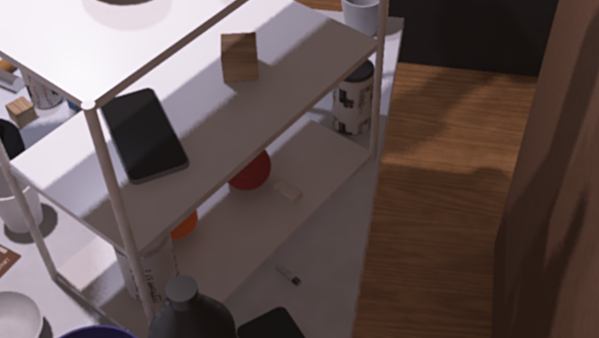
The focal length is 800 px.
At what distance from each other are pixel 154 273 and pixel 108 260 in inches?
5.06

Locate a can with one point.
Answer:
(354, 100)

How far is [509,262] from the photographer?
5.405 ft

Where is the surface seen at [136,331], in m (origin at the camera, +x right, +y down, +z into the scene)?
(-0.216, 0.216, 1.060)

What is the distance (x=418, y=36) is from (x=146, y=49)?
5.604 feet

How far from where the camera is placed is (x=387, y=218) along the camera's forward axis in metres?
2.042

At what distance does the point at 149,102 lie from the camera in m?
1.020

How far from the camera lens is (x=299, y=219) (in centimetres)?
118.3

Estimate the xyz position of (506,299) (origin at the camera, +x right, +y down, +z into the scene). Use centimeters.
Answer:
(42.4, 26.7, 162.0)

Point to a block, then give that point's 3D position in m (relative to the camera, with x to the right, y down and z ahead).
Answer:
(21, 111), at (-0.457, -0.094, 1.327)

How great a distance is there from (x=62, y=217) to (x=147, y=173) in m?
0.334

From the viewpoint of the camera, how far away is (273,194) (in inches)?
47.92

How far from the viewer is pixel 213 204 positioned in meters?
1.206

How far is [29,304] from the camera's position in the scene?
1.079 metres

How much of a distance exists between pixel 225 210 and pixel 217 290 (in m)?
0.144

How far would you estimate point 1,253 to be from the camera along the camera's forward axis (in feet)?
3.825
